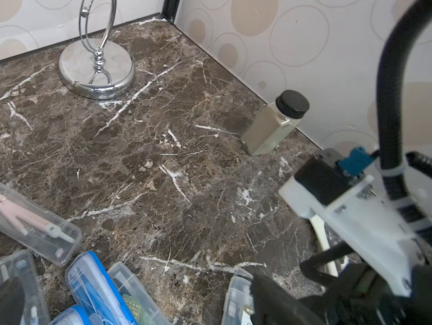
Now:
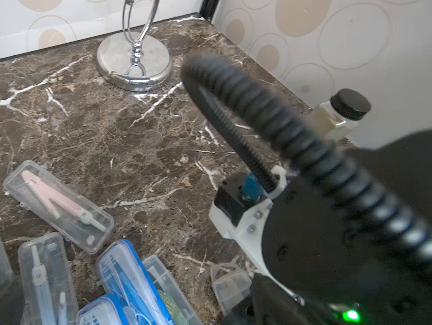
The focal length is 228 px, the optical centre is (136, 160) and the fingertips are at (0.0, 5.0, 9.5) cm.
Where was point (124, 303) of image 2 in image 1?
[92, 310]
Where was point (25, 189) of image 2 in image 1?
out of view
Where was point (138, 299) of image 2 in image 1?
[103, 306]
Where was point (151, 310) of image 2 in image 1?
[115, 315]
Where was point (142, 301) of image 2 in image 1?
[107, 307]
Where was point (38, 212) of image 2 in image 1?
[6, 231]
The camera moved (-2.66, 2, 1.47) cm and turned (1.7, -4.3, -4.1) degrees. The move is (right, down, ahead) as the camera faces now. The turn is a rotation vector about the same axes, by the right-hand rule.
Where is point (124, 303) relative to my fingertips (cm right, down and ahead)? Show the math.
Match in image 1: (92, 310)
Lens distortion: small
With the camera's turn undone = (92, 310) rotated by (-1.7, 4.3, 4.1) degrees = (98, 315)
Shift in x = 98 − 124 = -26 px
Pixels from centre = 98 − 136 = -38 px
Depth = (focal length × move right − pixels from centre × move ahead) / shift = (228 × (-2.66) − (-38) × 1.47) / (-26) = (-606.48 − (-55.86)) / (-26) = -550.62 / (-26) = 21.2 cm
Right of the camera ≈ -1.1 cm
Down from the camera ≈ 12.4 cm
From the fingertips = (right, down, depth) − fingertips = (-1.1, 12.4, 21.2) − (0.0, 5.0, 9.5) = (-1.1, 7.4, 11.7) cm
Between the fingers? no
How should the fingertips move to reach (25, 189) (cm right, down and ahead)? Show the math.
Match in image 1: out of view, so can't triangulate
Depth ≈ 27.6 cm
Right of the camera ≈ -13.5 cm
Down from the camera ≈ 3.3 cm
From the fingertips = (right, down, depth) − fingertips = (-13.5, 3.3, 27.6) − (0.0, 5.0, 9.5) = (-13.5, -1.7, 18.1) cm
Between the fingers? no
